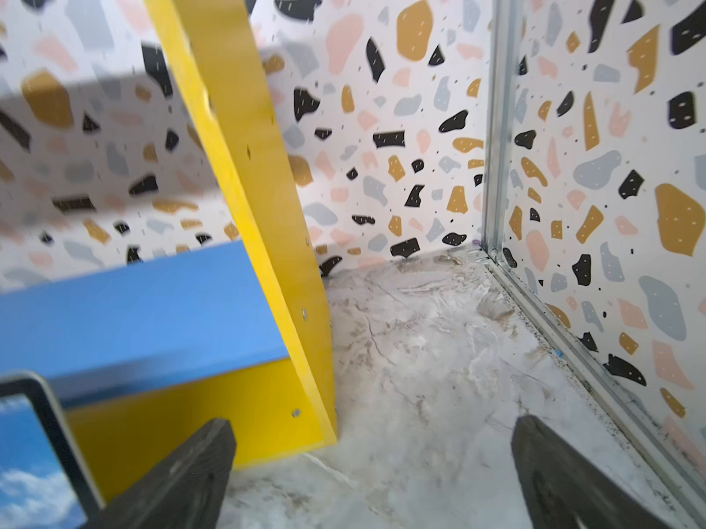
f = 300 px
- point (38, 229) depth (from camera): 51cm.
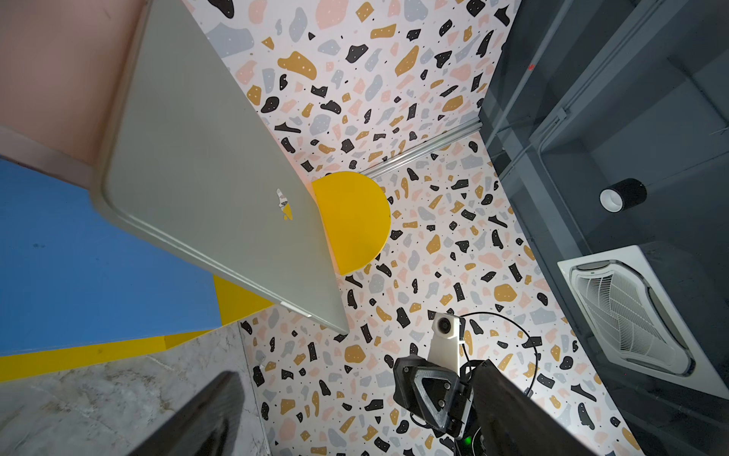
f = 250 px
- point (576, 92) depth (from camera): 191cm.
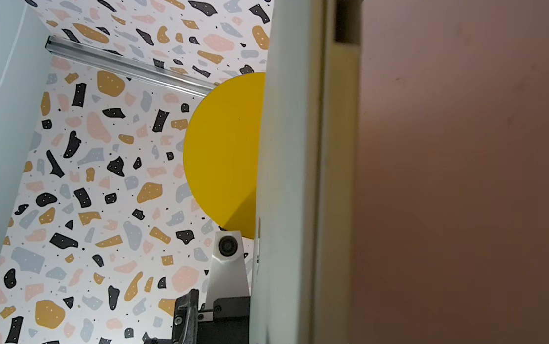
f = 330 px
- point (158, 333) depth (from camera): 78cm.
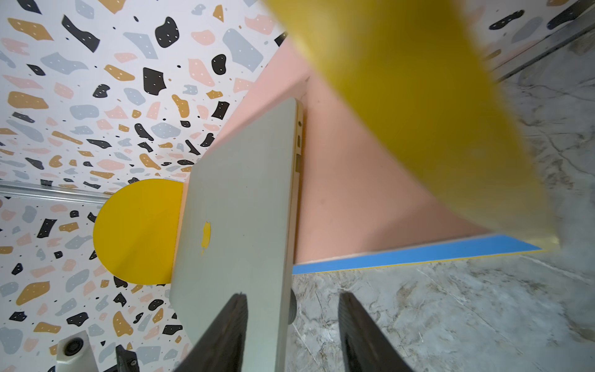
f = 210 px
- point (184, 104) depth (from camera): 43cm.
